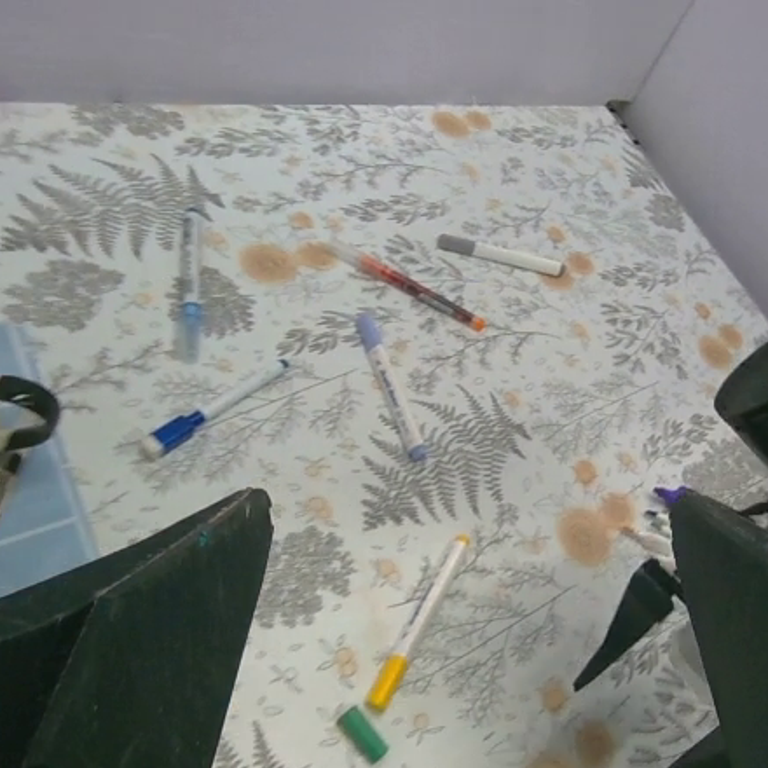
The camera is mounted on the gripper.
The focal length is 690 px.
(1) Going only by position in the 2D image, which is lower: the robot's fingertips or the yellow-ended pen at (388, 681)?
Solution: The yellow-ended pen at (388, 681) is lower in the 2D image.
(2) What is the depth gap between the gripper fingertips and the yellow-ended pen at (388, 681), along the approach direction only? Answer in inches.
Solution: 2.1 inches along the approach axis.
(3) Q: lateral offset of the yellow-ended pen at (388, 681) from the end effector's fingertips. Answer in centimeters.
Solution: Roughly 4.9 centimeters to the left for the yellow-ended pen at (388, 681).
